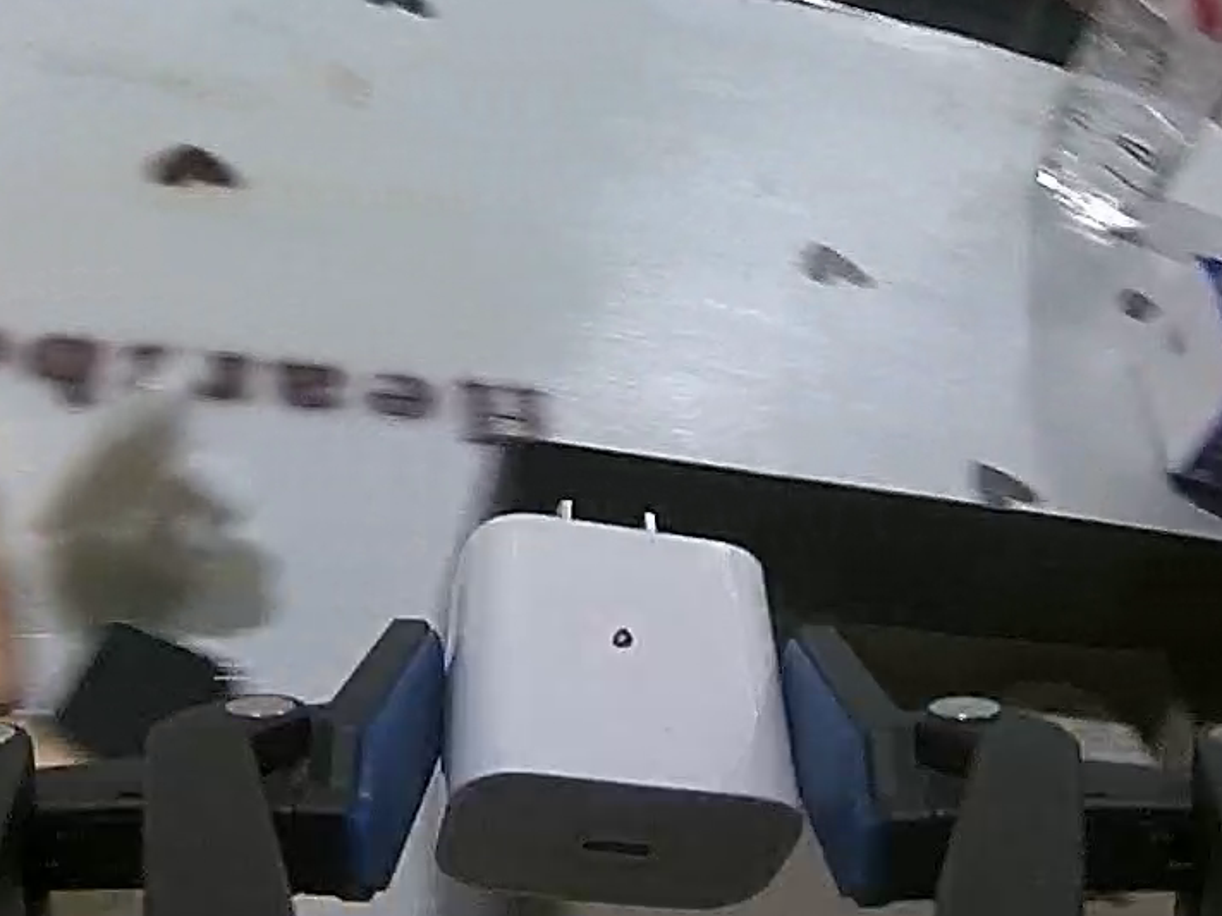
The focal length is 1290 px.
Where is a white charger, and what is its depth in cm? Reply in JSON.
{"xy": [612, 662], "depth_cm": 13.7}
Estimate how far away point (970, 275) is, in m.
0.499
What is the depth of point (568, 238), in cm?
43.8
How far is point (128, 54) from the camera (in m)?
0.447
